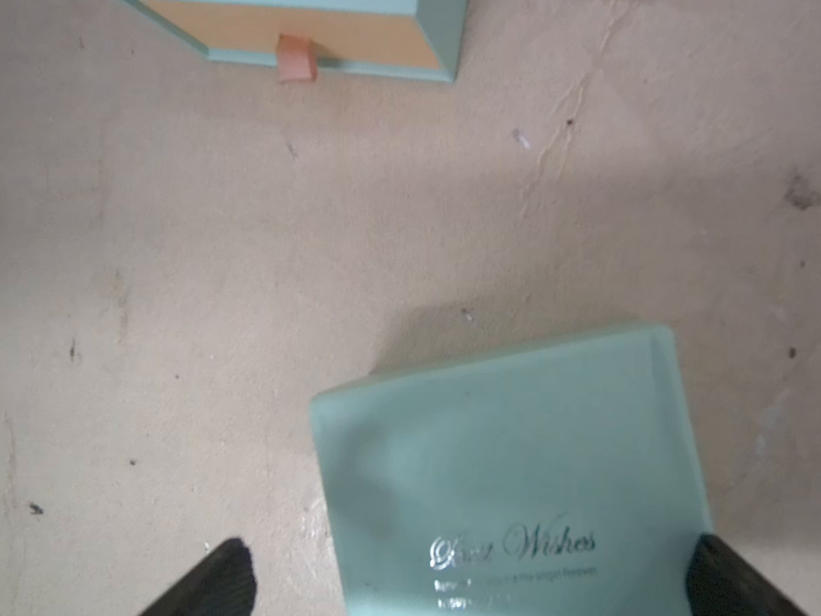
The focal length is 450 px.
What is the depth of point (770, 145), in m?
0.12
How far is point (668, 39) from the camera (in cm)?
13.0
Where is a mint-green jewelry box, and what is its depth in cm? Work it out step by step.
Location: (512, 470)
Edges: (342, 584), (709, 515)
Apparent size = √((709 - 342)² + (584 - 515)²) = 373 px
Real size ≈ 9.2 cm
Distance from the camera = focal length × real size / apparent size = 450 × 9.2 / 373 = 11.1 cm
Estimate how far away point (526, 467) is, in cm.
10.8
